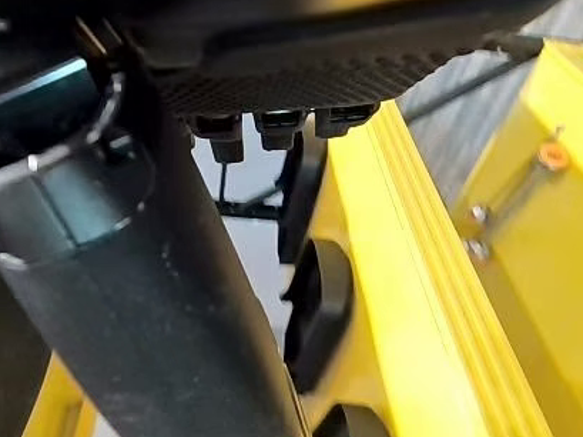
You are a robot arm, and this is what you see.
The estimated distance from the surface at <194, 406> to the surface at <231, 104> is 5cm.
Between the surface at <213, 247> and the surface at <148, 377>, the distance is 2cm.
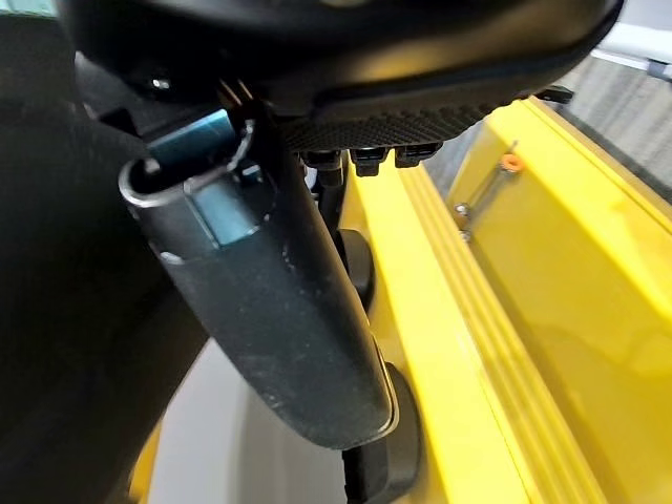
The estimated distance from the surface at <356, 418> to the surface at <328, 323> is 4cm.
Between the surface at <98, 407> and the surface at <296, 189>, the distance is 7cm.
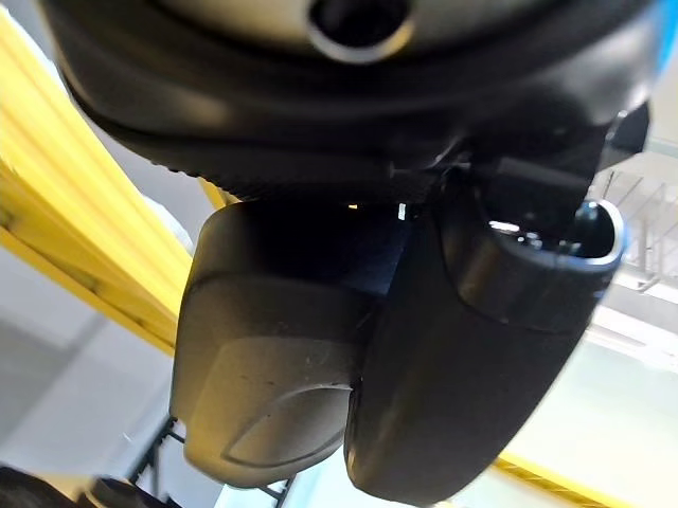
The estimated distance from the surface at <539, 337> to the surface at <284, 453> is 12cm.
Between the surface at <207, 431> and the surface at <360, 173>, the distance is 12cm.
